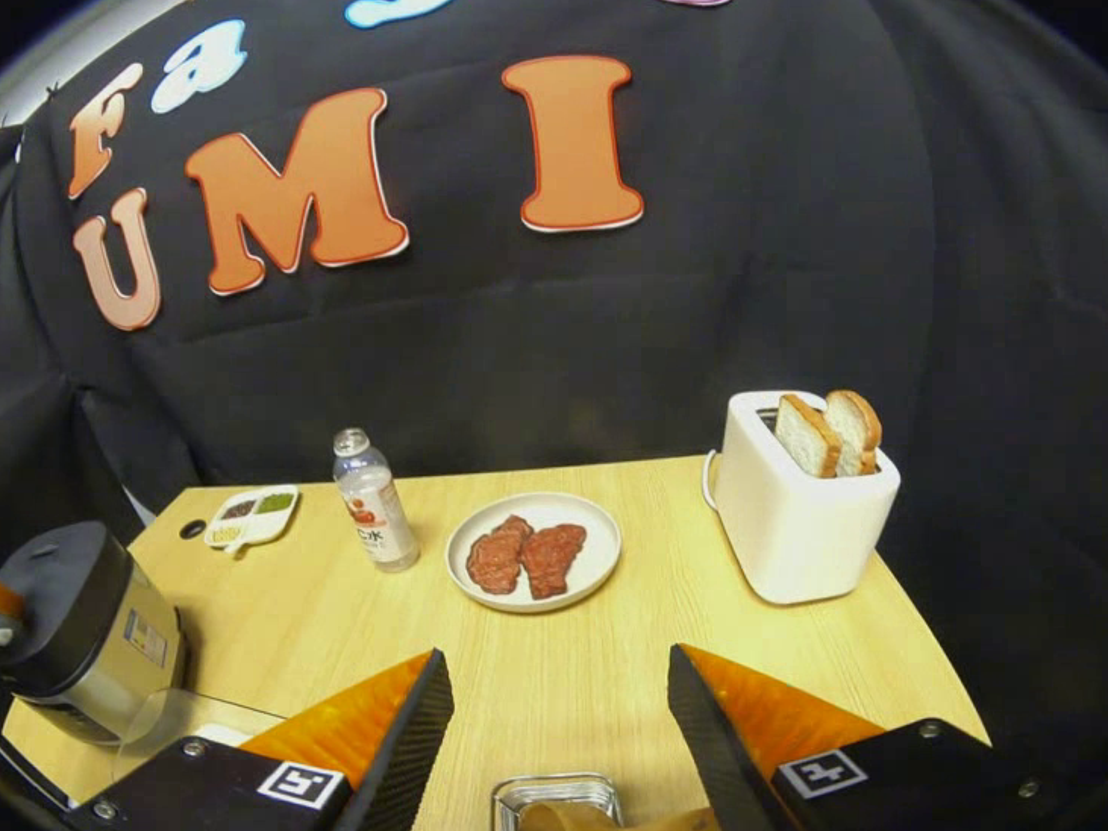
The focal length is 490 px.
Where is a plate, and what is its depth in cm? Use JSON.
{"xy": [547, 510], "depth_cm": 60.2}
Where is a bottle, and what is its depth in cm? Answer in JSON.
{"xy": [358, 475], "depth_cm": 49.0}
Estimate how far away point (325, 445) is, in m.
0.801
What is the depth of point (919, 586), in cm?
63.6
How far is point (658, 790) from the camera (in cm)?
26.5
